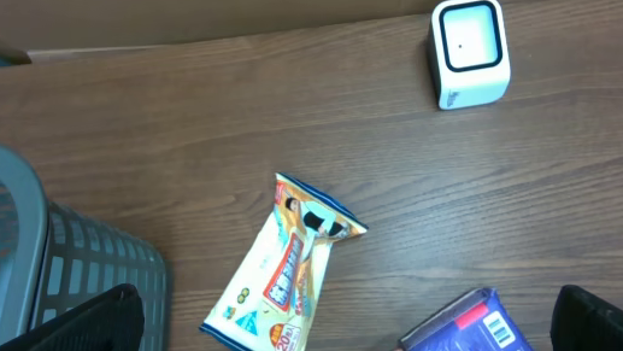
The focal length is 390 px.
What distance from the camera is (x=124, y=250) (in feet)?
1.342

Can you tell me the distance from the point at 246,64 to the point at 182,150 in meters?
0.162

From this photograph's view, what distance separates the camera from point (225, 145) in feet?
1.892

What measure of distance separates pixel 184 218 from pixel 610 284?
0.551 metres

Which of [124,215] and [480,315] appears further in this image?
[124,215]

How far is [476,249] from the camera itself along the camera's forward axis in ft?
1.584

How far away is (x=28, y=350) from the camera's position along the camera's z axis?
6.8cm

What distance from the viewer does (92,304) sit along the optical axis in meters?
0.084

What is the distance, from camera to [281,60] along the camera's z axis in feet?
1.975

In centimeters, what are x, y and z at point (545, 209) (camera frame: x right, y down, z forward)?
(30.1, 4.4, 48.1)

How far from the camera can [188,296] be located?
1.722 feet

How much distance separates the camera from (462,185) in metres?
0.507

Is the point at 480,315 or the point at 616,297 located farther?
the point at 616,297

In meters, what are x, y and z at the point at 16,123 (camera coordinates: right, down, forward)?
(-0.463, -0.082, 0.644)

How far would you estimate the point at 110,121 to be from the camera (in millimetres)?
619

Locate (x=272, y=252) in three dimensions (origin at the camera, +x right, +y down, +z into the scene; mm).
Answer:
(-48, 98, 503)

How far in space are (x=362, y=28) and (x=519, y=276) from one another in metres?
0.416

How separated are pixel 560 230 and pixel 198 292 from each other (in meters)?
0.473

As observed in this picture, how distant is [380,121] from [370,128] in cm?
1.7

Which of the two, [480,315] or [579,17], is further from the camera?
[579,17]

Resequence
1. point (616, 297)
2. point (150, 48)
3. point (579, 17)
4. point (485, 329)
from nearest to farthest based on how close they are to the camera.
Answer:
1. point (485, 329)
2. point (616, 297)
3. point (579, 17)
4. point (150, 48)

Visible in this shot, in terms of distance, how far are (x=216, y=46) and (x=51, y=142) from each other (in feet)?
0.957

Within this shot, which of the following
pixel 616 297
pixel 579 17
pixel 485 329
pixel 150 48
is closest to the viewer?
pixel 485 329
